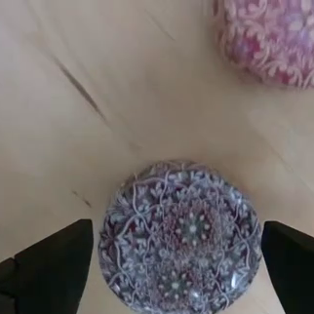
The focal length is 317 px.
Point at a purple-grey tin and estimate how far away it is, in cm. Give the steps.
Location: (181, 239)
Endpoints: (111, 204), (248, 286)
Size in pixels = sqrt((248 - 111)**2 + (286 - 204)**2) = 160 px
True size ~ 6.3 cm
Distance from the camera = focal length * true size / size in pixels = 317 * 6.3 / 160 = 12.5 cm
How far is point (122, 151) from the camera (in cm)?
15.2
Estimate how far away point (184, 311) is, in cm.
12.5
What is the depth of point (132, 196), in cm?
11.9
